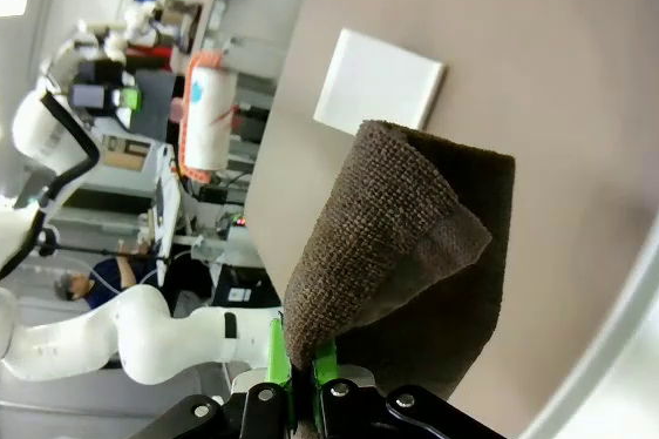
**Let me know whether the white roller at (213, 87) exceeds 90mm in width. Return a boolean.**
False

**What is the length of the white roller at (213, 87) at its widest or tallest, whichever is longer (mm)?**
Approximately 103mm

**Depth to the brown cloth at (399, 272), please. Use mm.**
Approximately 118mm

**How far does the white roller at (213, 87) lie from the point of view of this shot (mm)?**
Approximately 406mm

